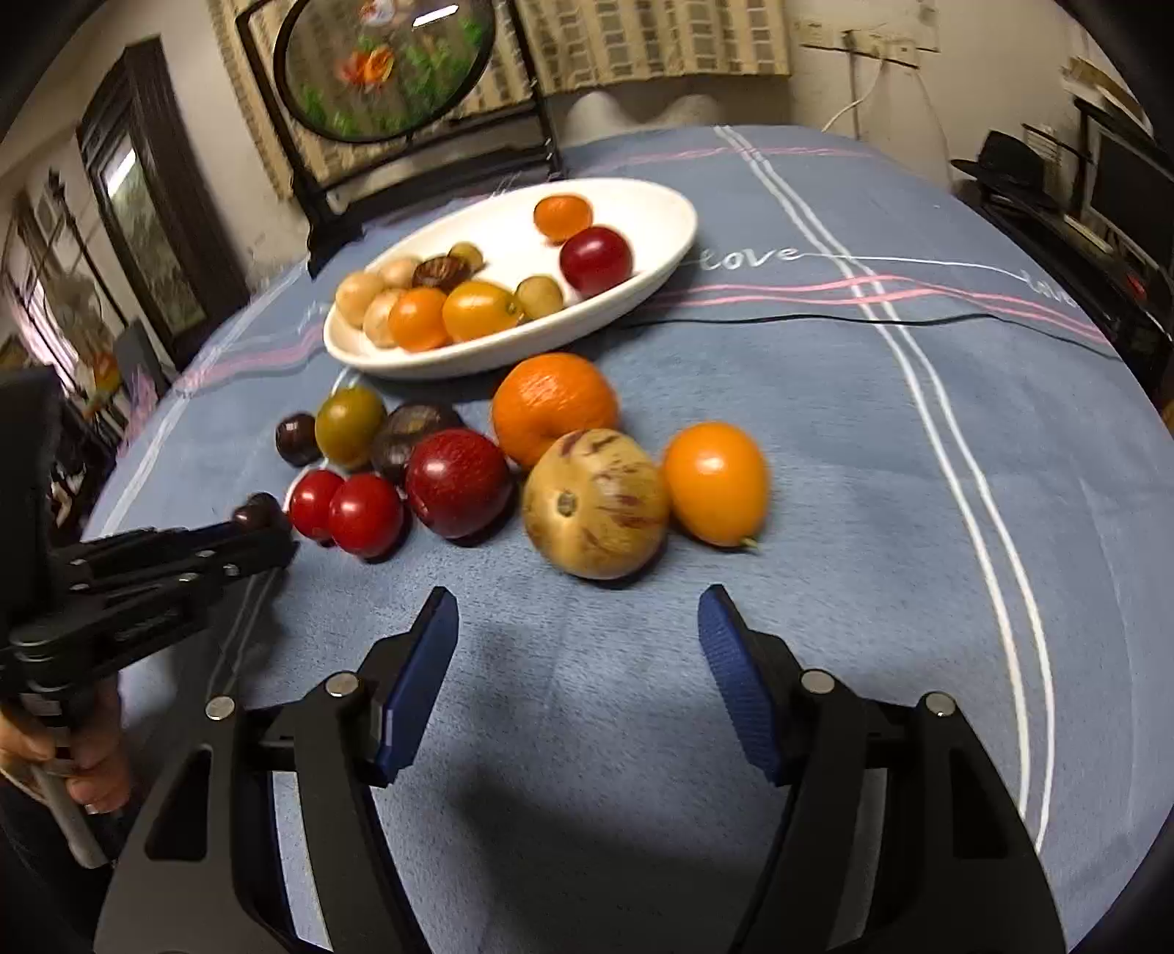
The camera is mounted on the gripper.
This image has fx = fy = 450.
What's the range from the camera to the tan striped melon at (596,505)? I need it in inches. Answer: 4.8 in.
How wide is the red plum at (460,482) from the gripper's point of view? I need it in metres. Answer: 0.038 m.
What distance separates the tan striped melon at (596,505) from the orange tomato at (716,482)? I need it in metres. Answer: 0.035 m.
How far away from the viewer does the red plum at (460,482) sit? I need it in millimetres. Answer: 144 mm.
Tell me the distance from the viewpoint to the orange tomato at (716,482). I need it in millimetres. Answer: 125 mm.
